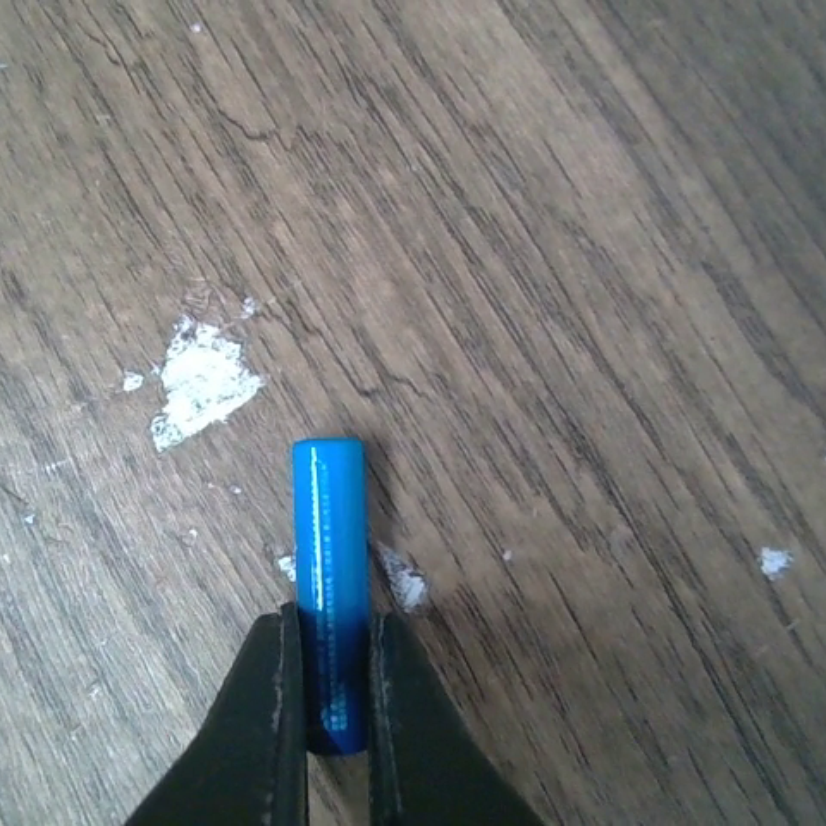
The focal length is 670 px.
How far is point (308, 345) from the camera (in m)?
0.104
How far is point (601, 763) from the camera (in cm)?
9.5
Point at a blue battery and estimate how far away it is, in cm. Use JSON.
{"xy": [329, 465], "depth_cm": 9.2}
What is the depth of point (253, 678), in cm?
7.2
